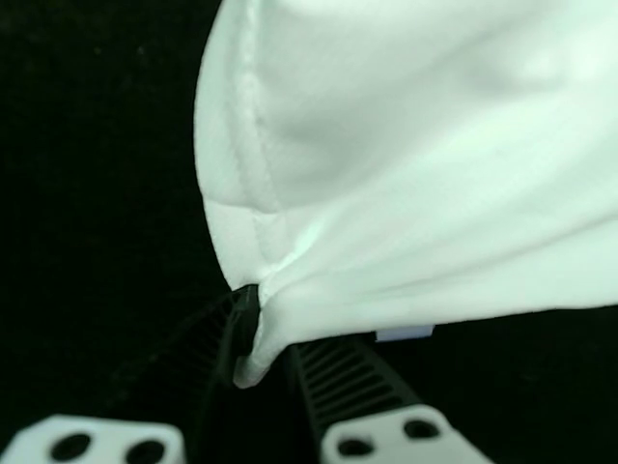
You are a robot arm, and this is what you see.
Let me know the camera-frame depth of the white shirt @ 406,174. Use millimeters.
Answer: 130 mm
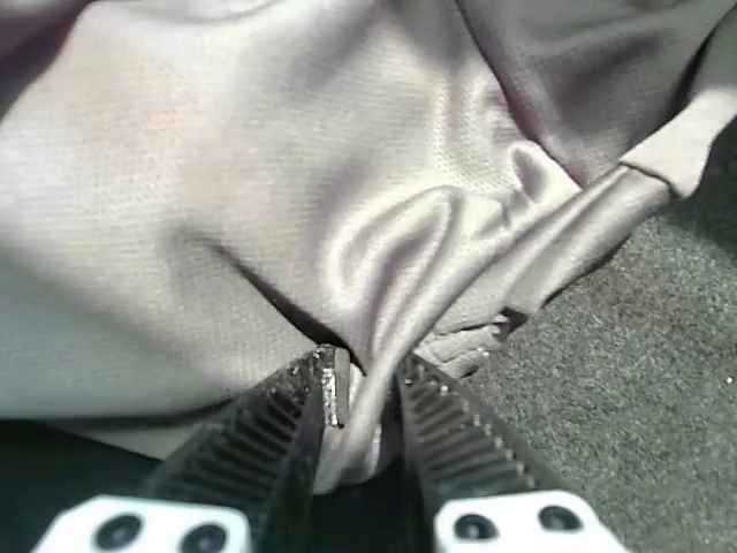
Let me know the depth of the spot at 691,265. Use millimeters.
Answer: 148 mm
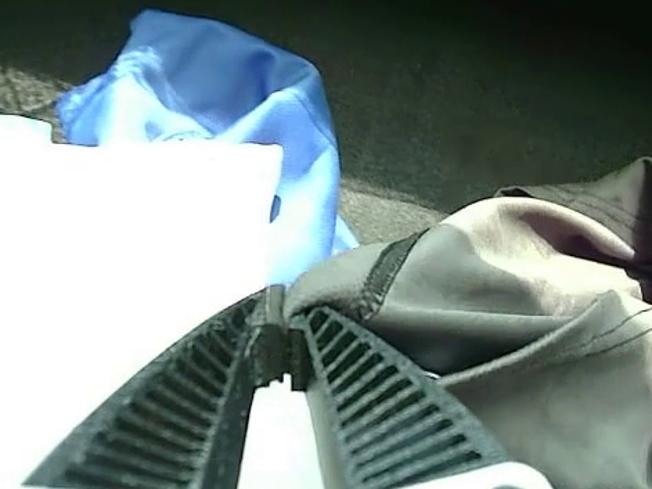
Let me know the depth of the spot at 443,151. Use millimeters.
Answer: 337 mm
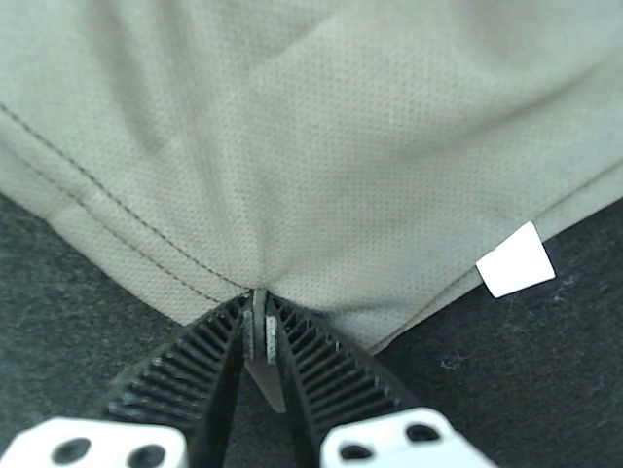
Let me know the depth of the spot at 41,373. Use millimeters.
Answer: 150 mm
